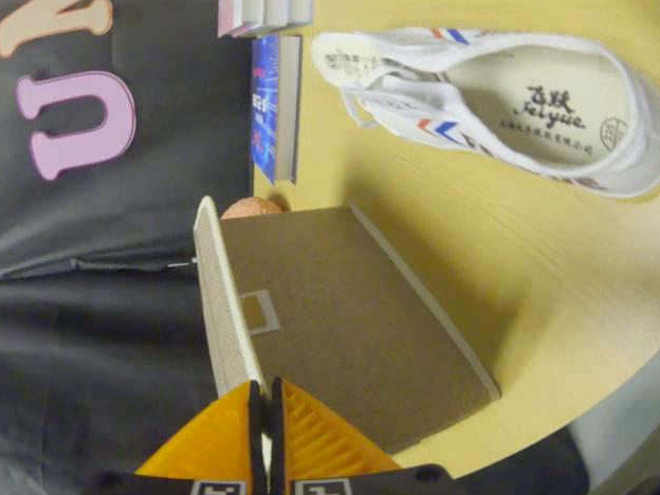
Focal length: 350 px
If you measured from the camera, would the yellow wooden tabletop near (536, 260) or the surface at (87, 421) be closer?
The yellow wooden tabletop near (536, 260)
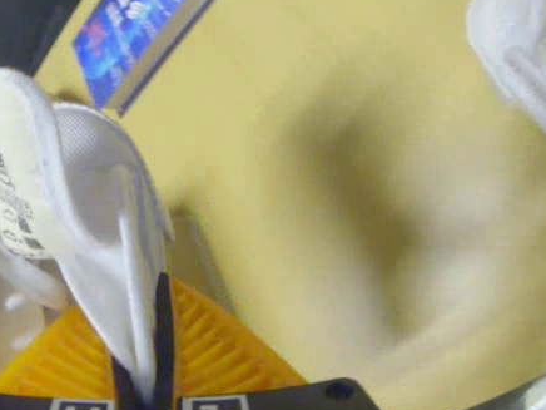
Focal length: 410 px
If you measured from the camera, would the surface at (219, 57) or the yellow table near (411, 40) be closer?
The yellow table near (411, 40)
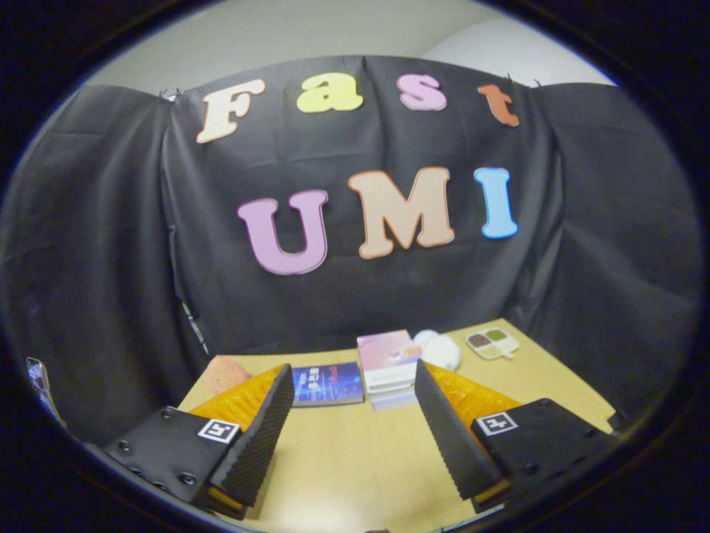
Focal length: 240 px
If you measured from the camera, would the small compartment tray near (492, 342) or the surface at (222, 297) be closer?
The small compartment tray near (492, 342)
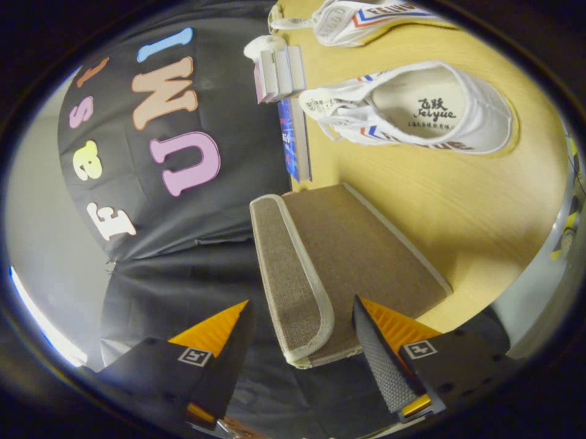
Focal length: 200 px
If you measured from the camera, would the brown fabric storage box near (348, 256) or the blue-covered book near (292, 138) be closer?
The brown fabric storage box
